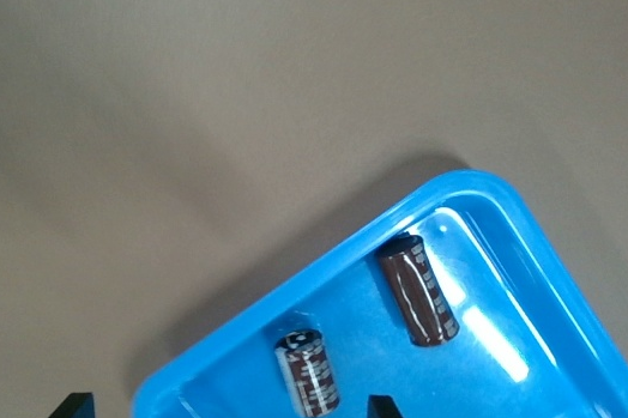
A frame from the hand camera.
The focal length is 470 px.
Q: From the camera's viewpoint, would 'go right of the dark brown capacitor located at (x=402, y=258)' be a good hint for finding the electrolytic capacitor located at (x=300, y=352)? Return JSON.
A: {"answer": "no"}
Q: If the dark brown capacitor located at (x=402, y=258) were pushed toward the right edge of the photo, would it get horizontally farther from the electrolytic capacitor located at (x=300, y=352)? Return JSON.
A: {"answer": "yes"}
